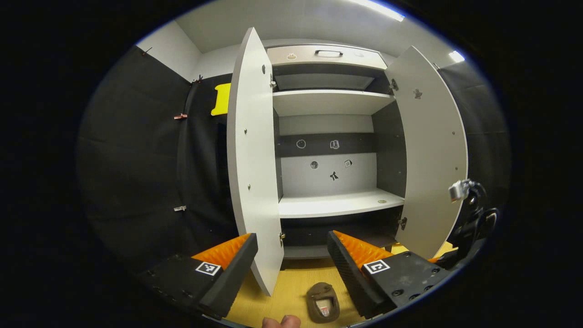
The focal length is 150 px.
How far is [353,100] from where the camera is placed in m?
0.494

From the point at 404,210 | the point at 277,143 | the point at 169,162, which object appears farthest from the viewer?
the point at 169,162

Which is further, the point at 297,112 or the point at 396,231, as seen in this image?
the point at 297,112

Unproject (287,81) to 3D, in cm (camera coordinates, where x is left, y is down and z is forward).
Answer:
(1.7, -47.1, 60.3)

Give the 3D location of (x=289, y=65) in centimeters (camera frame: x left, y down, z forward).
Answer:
(0.5, -47.2, 47.0)

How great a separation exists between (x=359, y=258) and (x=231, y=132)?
0.713 ft

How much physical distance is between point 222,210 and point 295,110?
83.5 centimetres

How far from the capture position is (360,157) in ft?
2.259

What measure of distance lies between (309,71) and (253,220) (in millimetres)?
664

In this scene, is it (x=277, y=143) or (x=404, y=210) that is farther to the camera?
(x=277, y=143)

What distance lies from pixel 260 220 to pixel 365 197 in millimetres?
438

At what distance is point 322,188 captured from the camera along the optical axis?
707 millimetres

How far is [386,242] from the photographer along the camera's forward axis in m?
0.401

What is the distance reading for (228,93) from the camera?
87.4 cm

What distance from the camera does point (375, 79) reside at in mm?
513

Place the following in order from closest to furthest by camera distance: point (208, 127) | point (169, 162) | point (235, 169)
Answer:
point (235, 169) → point (169, 162) → point (208, 127)

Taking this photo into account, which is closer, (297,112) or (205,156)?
(297,112)

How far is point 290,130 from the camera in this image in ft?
2.329

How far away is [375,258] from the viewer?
7.6 centimetres

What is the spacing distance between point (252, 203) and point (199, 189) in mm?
858

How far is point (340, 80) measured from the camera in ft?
1.908

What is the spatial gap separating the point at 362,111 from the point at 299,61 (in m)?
0.401

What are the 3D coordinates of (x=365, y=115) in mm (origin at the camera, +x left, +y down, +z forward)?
(-405, -313, 680)
